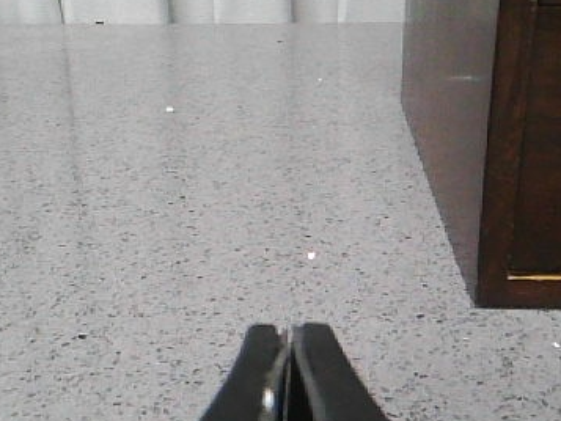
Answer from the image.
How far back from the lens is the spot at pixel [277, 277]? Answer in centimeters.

approx. 32.5 centimeters

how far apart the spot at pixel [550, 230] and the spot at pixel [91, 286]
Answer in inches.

approx. 7.2 inches

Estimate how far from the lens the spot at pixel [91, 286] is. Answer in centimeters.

approx. 32.2 centimeters

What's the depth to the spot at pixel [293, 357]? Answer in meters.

approx. 0.101 meters

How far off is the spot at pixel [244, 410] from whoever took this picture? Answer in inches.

approx. 3.5 inches

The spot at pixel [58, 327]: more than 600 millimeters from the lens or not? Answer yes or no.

no

